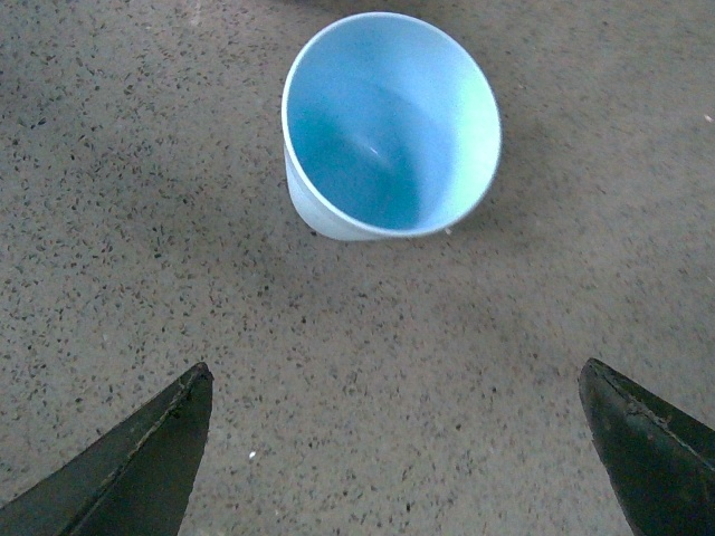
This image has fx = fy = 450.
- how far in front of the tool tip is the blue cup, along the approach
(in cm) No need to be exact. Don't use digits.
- thirteen centimetres
